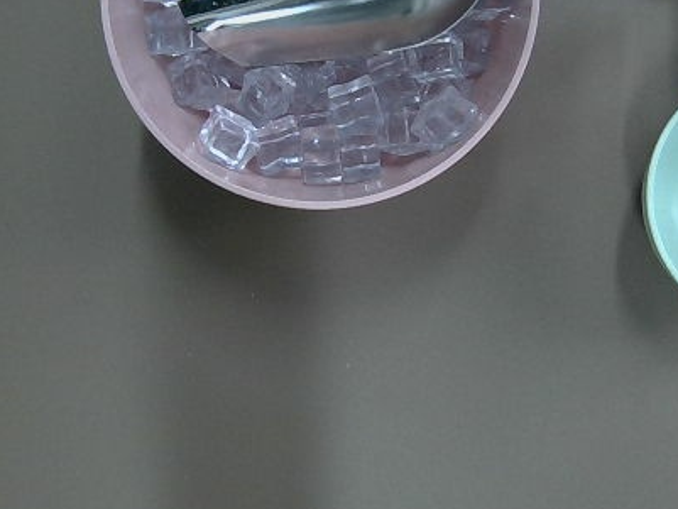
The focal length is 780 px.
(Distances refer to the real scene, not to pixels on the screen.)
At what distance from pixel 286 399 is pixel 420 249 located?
0.11m

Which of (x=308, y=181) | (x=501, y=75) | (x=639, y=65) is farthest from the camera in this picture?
(x=639, y=65)

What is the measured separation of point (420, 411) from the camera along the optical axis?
441 mm

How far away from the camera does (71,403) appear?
1.487 ft

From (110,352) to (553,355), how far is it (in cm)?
25.0

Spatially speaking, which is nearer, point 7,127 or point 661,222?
point 661,222

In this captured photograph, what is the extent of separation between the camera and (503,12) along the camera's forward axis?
0.37 metres

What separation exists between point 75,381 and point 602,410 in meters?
0.30

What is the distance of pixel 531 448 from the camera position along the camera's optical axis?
0.44 metres

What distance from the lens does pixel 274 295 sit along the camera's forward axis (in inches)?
17.58

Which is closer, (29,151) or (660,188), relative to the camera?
(660,188)

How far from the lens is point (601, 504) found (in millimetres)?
434

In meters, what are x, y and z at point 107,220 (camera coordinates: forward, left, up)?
(0.452, 0.132, 0.020)

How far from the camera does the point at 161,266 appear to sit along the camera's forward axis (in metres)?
0.45

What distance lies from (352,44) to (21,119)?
212mm

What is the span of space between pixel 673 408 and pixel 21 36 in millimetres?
427

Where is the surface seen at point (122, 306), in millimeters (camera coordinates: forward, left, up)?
(452, 122, -29)

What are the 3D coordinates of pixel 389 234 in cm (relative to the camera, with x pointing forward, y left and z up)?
(44.2, -2.9, 1.2)

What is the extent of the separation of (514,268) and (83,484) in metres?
0.27

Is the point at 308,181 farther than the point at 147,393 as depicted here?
No

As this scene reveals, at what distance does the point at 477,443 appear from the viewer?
43.9 cm

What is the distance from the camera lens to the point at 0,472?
45.6cm

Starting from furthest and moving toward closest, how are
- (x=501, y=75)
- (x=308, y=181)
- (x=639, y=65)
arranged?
1. (x=639, y=65)
2. (x=308, y=181)
3. (x=501, y=75)
